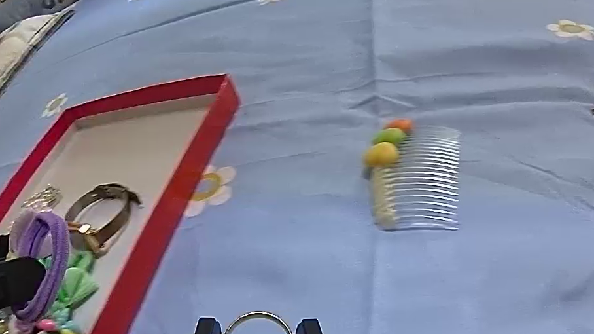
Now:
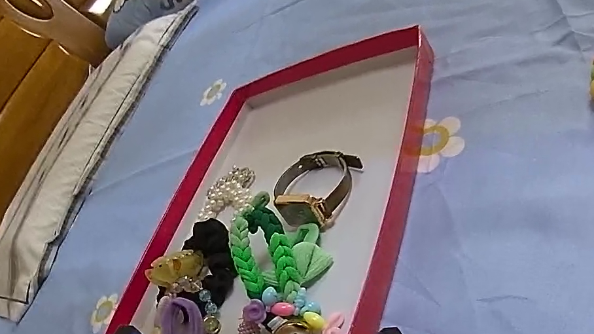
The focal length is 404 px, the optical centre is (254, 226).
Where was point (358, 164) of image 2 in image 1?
[137, 200]
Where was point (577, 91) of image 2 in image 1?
[355, 156]
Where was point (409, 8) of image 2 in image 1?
[235, 53]
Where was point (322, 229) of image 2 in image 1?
[96, 256]
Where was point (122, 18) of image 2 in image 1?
[5, 9]
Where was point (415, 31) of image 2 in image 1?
[222, 78]
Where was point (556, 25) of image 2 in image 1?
[364, 88]
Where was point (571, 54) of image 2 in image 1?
[366, 118]
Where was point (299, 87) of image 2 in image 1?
[118, 116]
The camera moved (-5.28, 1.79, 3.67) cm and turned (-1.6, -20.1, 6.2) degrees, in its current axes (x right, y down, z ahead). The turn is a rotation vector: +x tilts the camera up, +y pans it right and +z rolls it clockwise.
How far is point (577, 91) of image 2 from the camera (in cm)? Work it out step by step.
In image 1: (355, 156)
Lens distortion: too large to triangulate
Estimated depth: about 16.8 cm
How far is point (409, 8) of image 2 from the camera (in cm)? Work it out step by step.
In image 1: (235, 53)
Lens distortion: too large to triangulate
Estimated depth: about 31.9 cm
